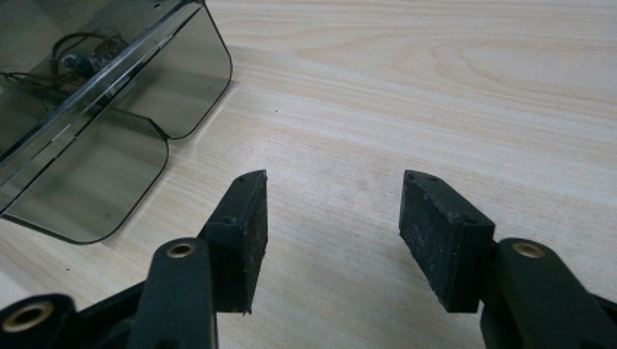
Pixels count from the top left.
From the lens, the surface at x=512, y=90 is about 0.139 metres away.
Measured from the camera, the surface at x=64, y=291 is 0.137 metres away.
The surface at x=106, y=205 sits 0.138 metres from the camera.
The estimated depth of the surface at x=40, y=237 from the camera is 0.158 metres.
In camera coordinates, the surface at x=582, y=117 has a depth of 0.125 metres.
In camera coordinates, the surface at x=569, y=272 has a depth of 0.058 metres.
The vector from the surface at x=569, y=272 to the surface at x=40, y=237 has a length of 0.209 metres.
